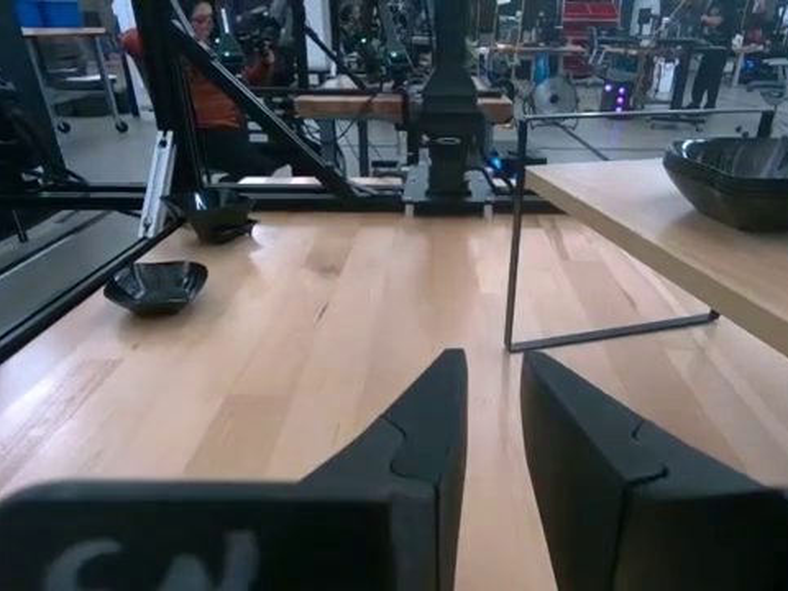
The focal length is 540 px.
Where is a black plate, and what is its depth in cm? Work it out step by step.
Location: (155, 288)
Edges: (104, 291), (202, 287)
Apparent size = √((202 - 104)² + (291 - 287)²) = 98 px
Real size ≈ 9.0 cm
Depth = focal length · real size / apparent size = 540 · 9.0 / 98 = 49.6 cm
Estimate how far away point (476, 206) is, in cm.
78.5
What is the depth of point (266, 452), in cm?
35.5
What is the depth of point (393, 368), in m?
0.45
